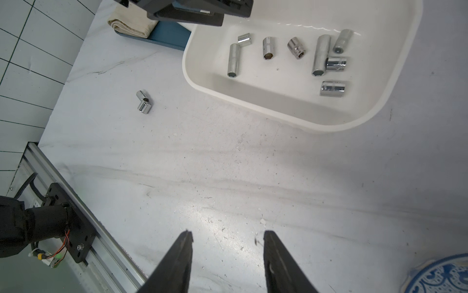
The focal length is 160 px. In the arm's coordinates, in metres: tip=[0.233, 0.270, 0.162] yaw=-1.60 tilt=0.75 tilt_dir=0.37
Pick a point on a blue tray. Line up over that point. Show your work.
Blue tray: pixel (169, 35)
Spot straight below the gripper: (265, 208)
Offset right in the picture ≈ -0.188 m
Offset up in the picture ≈ 0.322 m
Picture right, in the arm's axes = (cos(yaw), sin(yaw)) = (cos(-1.60), sin(-1.60)) = (-0.029, -1.000)
Picture up, in the arm's axes = (-sin(yaw), cos(yaw)) = (1.000, -0.029)
Move = offset right * picture right + offset up * picture up = -0.188 * (-0.029, -1.000) + 0.322 * (1.000, -0.029) = (0.327, 0.179) m
Target = tip + move = (0.233, 0.270) + (0.327, 0.179) = (0.560, 0.449) m
Distance to move = sqrt(0.327^2 + 0.179^2) = 0.373 m
Lined up before moving (within 0.02 m)? 0.373 >= 0.02, so no
